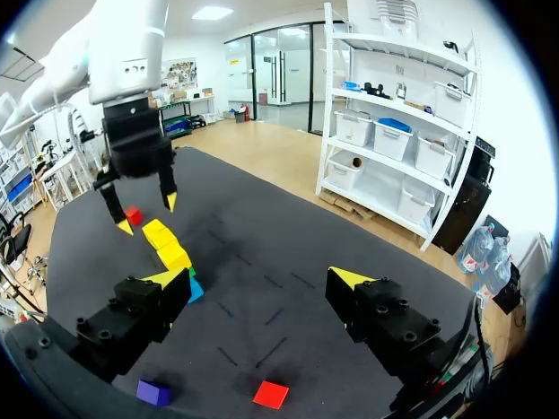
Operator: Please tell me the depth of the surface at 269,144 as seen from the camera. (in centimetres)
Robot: It's 288.6 cm away.
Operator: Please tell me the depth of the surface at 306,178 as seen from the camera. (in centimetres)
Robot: It's 204.3 cm away.
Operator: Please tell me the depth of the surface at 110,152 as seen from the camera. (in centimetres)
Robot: It's 14.0 cm away.
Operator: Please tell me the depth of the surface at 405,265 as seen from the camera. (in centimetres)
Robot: It's 30.3 cm away.
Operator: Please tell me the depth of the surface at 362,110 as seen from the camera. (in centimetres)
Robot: It's 149.4 cm away.
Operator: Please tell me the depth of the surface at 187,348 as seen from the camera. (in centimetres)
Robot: It's 18.0 cm away.
